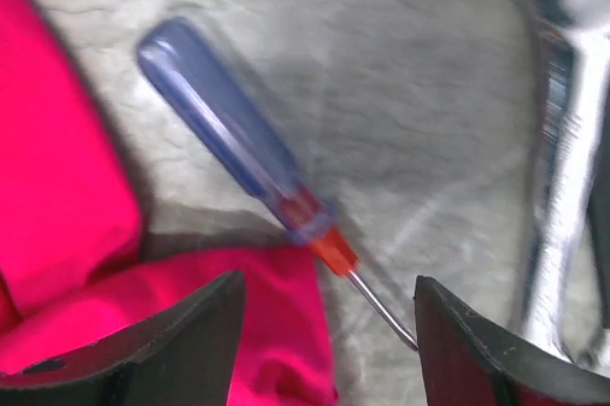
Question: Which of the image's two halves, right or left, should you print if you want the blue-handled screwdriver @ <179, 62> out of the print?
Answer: Right

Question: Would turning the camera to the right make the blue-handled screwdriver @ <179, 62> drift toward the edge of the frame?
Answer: Yes

